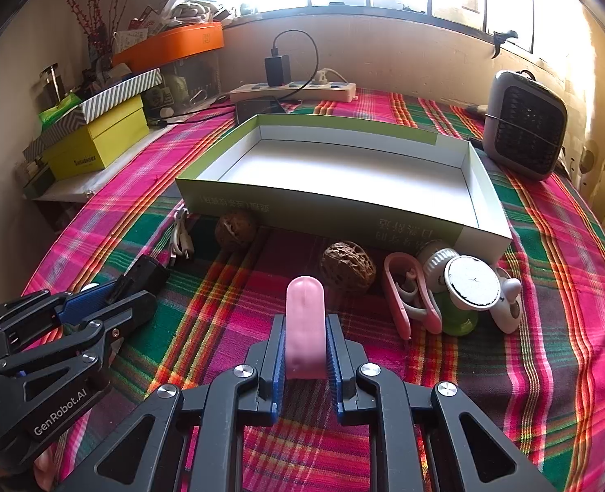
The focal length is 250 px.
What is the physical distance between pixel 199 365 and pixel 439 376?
0.126 metres

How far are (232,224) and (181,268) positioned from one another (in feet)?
0.166

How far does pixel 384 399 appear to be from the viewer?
0.061 meters

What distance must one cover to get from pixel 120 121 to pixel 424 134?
49.1 centimetres

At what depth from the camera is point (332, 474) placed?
0.076m

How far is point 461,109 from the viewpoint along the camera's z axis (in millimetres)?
421

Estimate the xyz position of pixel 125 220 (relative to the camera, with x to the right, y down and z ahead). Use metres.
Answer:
(-0.183, -0.029, 0.213)

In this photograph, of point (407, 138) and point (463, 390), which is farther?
point (407, 138)

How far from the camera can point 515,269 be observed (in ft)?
0.449

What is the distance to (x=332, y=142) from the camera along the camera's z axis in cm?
26.3

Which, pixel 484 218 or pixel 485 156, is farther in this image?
pixel 485 156

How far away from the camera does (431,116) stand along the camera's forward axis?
1.190ft

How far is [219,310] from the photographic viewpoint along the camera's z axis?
0.139 metres

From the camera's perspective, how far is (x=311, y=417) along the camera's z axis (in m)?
0.096

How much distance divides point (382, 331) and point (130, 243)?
21.1cm

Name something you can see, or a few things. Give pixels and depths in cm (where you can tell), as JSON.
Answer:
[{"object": "small heater", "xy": [523, 124]}, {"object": "pink clip", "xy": [407, 296], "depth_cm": 12.3}, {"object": "open green-and-white box", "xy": [346, 214], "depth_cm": 14.9}, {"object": "power strip", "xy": [293, 91], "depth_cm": 41.7}]

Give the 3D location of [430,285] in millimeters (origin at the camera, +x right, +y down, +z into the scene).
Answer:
(69, 21, 122)

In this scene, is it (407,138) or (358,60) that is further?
(358,60)
